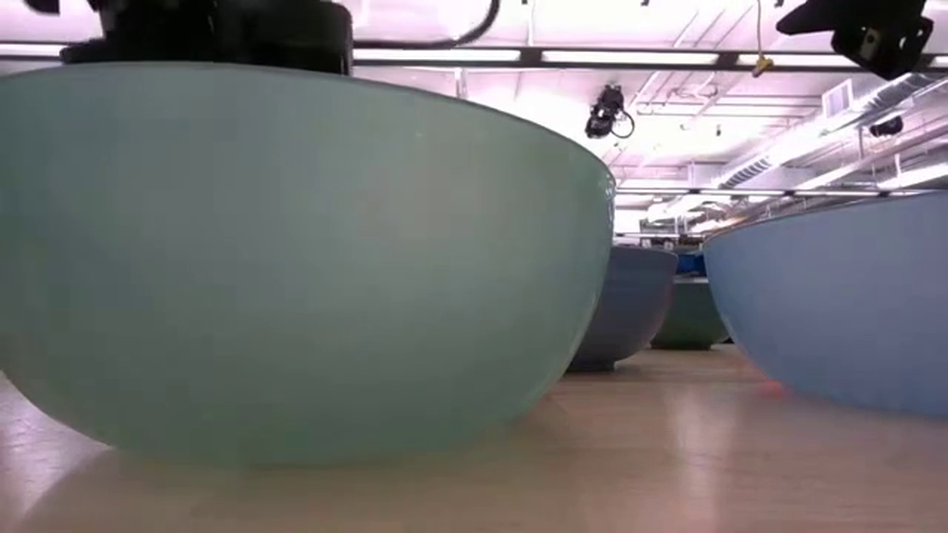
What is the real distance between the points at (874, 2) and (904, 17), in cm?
2.2
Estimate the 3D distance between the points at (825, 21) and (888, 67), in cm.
8.1
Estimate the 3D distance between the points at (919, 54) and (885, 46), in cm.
2.6
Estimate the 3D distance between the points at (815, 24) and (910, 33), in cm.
7.3
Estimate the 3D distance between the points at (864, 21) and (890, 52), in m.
0.075
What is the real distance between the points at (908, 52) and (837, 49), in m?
0.050
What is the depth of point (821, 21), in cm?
29.0
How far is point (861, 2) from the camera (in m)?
0.288
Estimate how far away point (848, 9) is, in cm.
28.7
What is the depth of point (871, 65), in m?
0.339
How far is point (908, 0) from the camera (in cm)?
28.1
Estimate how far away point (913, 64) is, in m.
0.326
